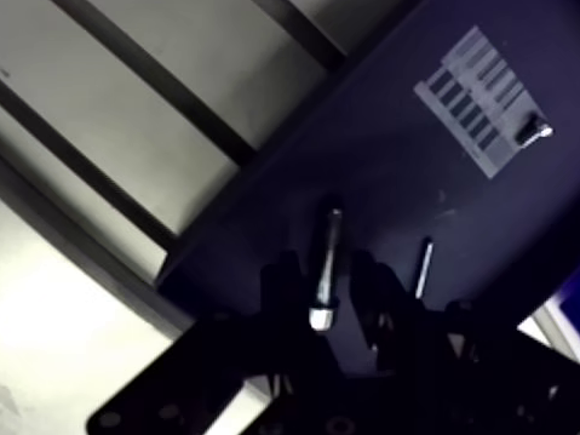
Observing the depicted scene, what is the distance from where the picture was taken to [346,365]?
0.213 meters

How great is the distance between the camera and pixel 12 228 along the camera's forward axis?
17.1 cm

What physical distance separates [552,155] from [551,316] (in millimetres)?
94

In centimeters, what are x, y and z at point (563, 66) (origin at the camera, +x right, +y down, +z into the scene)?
(11.3, -6.1, 15.8)

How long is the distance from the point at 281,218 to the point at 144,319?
0.245 ft

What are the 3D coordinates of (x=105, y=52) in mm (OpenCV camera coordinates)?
(-69, -63, 159)

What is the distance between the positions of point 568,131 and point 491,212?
1.97 inches

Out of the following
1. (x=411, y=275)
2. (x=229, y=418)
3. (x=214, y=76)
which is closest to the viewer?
(x=214, y=76)

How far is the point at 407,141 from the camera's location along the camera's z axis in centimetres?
17.0

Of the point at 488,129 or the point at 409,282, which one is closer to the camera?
the point at 488,129

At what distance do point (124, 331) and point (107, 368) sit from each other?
0.092 ft

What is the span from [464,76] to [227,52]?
89 millimetres

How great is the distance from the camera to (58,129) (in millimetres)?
169

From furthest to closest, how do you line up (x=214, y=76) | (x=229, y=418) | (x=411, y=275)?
(x=229, y=418), (x=411, y=275), (x=214, y=76)

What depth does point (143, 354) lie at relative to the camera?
19.9 centimetres

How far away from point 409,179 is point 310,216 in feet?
0.136

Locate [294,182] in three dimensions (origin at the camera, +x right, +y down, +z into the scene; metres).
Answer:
(0.002, -0.013, 0.174)

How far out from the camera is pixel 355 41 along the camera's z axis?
16.1cm

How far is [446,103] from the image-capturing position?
0.164 metres

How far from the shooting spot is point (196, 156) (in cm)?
17.7

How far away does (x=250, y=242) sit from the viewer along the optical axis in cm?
18.4

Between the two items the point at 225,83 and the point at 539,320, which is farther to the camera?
the point at 539,320
